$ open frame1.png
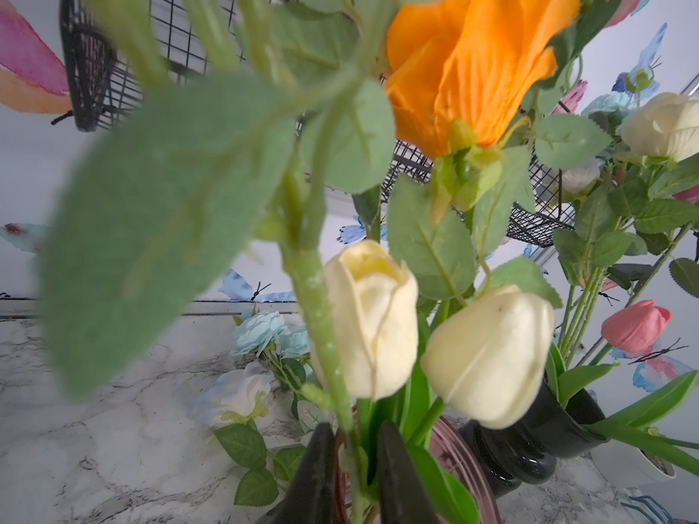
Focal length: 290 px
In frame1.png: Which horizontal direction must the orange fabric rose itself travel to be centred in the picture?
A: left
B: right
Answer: A
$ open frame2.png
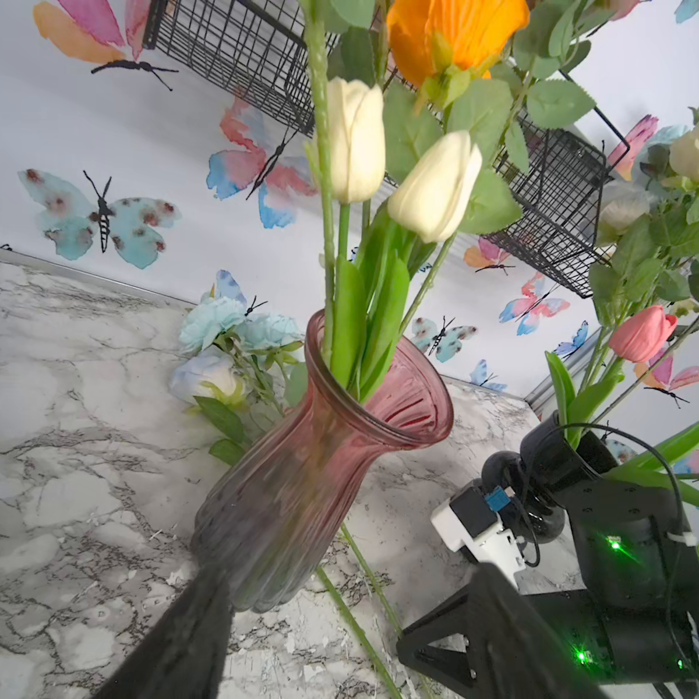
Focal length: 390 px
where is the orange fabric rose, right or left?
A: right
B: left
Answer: A
